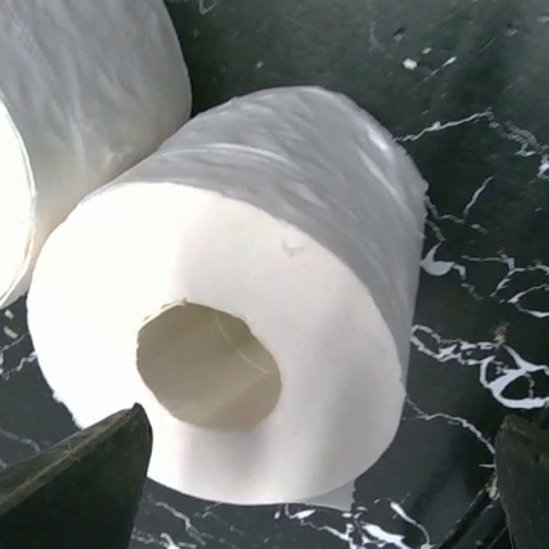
Q1. Measuring how far the white roll located at <5, 91> is from the cream-wrapped roll located at <226, 290>, with the tape's end hooked on the white roll located at <5, 91>, which way does the tape run across the photo: left or right?
A: right
B: left
A1. A

Q2. Passing an item from the spot of the white roll located at <5, 91> to the spot of the cream-wrapped roll located at <226, 290>, which image direction does it move: right or left?
A: left
B: right
A2. B

Q3. Tearing strips off a print of this image starting at its bottom, which of the cream-wrapped roll located at <226, 290> or the white roll located at <5, 91> is torn away first?
A: the cream-wrapped roll
B: the white roll
A3. A

